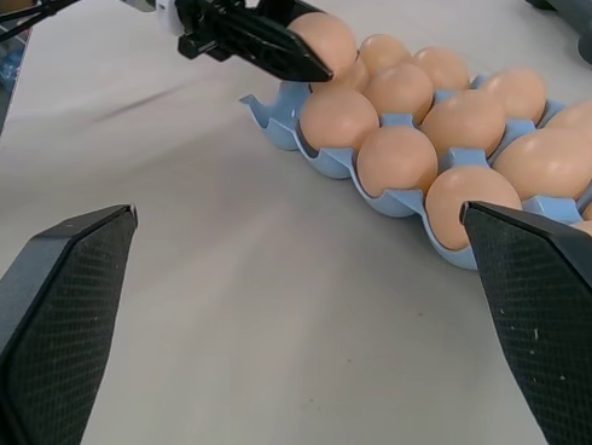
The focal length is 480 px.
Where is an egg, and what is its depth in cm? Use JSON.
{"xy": [398, 157], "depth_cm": 24.4}
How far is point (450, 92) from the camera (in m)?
0.31
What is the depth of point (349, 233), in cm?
26.2
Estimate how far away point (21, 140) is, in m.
0.35
